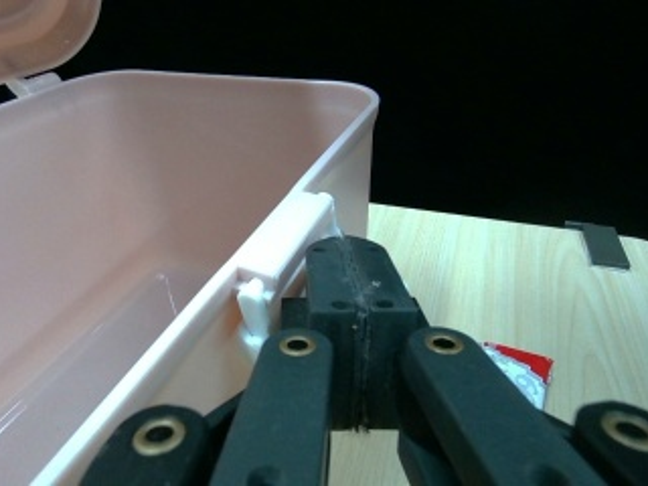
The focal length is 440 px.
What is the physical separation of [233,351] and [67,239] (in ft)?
0.609

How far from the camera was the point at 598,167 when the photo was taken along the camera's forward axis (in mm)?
666

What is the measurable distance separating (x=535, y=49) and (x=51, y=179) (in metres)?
0.632

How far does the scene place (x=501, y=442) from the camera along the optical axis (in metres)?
0.050

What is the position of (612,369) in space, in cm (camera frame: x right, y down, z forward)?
(14.0, 6.1, 21.7)

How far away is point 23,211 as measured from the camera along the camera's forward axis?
19.9 cm

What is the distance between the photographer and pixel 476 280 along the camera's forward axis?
0.893 feet

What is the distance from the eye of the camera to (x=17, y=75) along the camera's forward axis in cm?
19.6

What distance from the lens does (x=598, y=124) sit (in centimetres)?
63.7

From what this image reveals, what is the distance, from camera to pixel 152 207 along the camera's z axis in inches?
10.47

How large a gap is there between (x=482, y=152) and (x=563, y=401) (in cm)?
56.8

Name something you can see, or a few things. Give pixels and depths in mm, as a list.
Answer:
- white latch [284,254]: 81 mm

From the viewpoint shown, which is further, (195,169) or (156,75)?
(195,169)

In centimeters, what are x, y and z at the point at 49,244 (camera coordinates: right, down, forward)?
(-13.8, 0.1, 21.4)

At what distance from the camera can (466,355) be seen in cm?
6.6

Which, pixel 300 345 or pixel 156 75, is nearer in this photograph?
pixel 300 345

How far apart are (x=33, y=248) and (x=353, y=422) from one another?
0.196 meters

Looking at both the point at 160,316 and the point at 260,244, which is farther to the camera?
the point at 160,316
